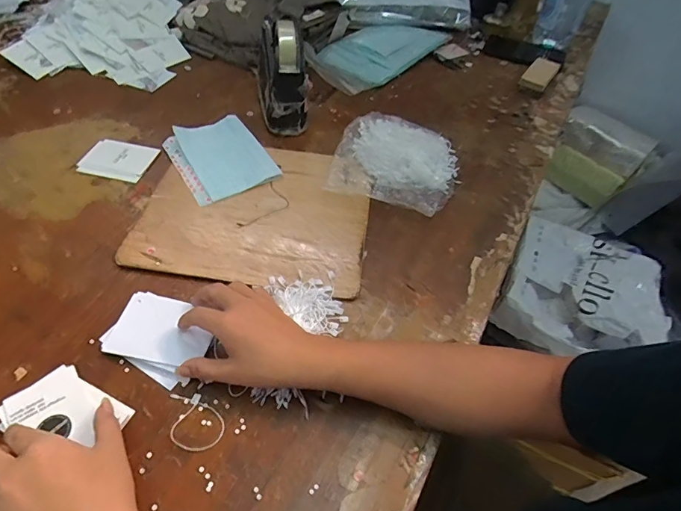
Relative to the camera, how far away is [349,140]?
623 millimetres

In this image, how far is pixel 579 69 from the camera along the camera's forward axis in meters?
0.892

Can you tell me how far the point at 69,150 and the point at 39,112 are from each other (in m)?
0.113

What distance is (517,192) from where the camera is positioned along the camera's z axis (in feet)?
2.047

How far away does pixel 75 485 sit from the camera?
0.914ft

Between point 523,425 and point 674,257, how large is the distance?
2.977 feet

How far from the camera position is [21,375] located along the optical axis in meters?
0.402

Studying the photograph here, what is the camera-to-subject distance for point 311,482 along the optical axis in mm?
362

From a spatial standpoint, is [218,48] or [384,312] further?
[218,48]

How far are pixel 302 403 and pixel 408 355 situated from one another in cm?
11.1

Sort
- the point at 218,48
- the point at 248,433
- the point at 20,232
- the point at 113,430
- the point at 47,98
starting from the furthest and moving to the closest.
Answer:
the point at 218,48 > the point at 47,98 > the point at 20,232 > the point at 248,433 > the point at 113,430

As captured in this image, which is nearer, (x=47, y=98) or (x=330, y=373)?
(x=330, y=373)

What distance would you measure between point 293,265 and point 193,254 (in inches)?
4.71

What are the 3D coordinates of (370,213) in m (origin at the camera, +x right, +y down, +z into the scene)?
(0.039, -0.055, 0.556)

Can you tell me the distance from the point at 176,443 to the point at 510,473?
0.373 meters

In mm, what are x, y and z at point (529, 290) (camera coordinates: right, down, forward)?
(367, 69, 835)

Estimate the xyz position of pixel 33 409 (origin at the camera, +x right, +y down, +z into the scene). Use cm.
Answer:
(-27.1, 13.6, 36.8)

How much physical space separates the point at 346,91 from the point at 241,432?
1.873ft

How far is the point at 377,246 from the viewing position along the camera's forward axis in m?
0.531

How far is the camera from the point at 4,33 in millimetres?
789

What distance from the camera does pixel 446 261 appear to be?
533 mm

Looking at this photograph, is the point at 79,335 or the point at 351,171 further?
the point at 351,171

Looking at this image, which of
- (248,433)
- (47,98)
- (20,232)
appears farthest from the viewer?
(47,98)
